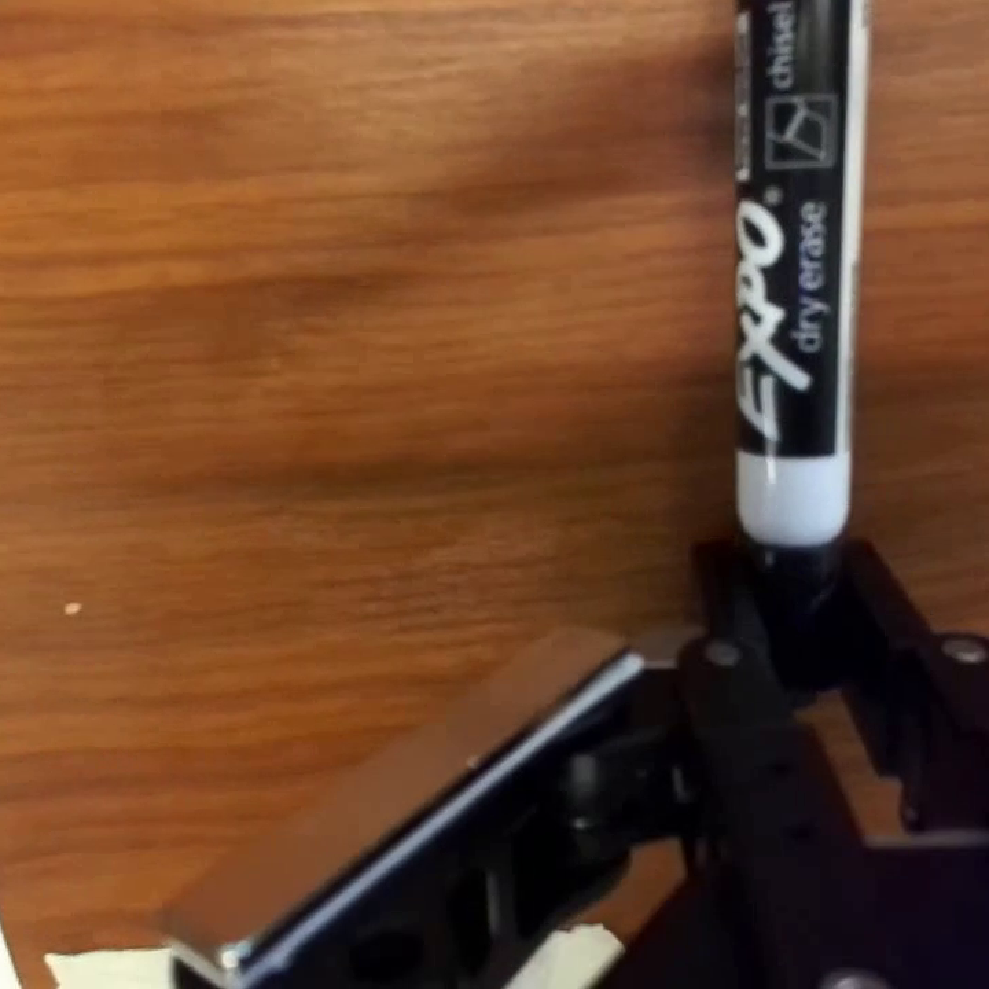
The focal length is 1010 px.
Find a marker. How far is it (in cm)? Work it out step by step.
Pixel: (794, 276)
Opposite edges: (736, 280), (858, 281)
Apparent span = √((858 − 736)² + (281 − 280)²) = 122 px
Actual span ≈ 1.6 cm
Depth = focal length × actual span ÷ apparent span = 1010 × 1.6 ÷ 122 = 13.2 cm
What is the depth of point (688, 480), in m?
0.16
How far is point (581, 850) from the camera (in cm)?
10.2
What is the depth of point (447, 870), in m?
0.09
